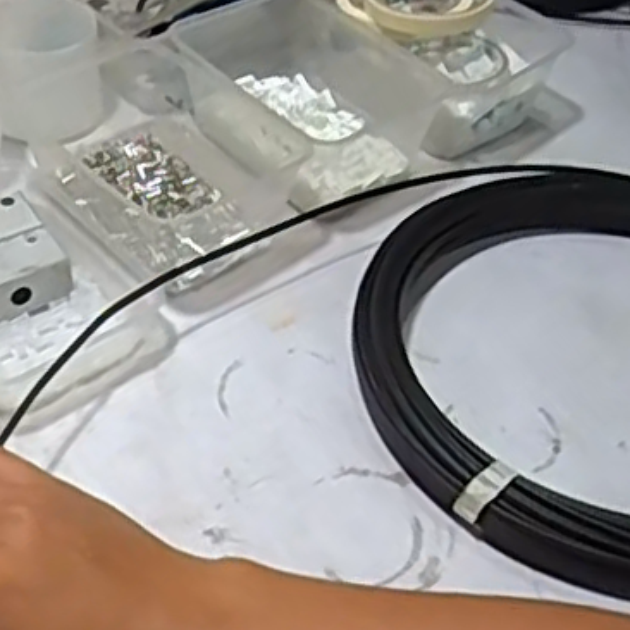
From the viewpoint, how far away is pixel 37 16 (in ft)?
2.252

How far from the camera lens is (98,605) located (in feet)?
1.136

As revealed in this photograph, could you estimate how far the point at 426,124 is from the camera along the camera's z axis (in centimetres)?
66.1

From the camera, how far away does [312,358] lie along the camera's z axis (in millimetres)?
555

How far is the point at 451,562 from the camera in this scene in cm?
46.2

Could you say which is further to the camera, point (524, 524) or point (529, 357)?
point (529, 357)

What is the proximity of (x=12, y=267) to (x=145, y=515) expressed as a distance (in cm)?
16.8

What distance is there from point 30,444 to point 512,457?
0.795 feet

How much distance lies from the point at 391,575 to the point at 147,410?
15.1 centimetres

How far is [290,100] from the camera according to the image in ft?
2.302

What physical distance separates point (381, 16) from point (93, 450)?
36.3cm

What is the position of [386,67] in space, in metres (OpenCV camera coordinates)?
(0.050, -0.172, 0.687)

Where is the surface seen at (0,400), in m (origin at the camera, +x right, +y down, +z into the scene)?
(-0.160, 0.043, 0.498)

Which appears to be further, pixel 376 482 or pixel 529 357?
pixel 529 357

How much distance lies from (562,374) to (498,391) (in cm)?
3.9

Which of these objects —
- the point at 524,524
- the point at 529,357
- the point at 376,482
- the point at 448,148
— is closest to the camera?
the point at 524,524

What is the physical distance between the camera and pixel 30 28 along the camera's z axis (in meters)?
0.689

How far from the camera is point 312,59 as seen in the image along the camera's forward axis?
75.3 centimetres

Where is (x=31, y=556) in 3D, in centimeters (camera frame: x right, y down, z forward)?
(-9.7, 8.2, 33.8)

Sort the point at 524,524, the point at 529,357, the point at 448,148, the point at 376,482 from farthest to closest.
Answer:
the point at 448,148
the point at 529,357
the point at 376,482
the point at 524,524

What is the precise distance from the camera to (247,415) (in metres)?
0.518

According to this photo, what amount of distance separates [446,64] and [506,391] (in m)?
0.265

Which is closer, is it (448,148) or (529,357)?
(529,357)
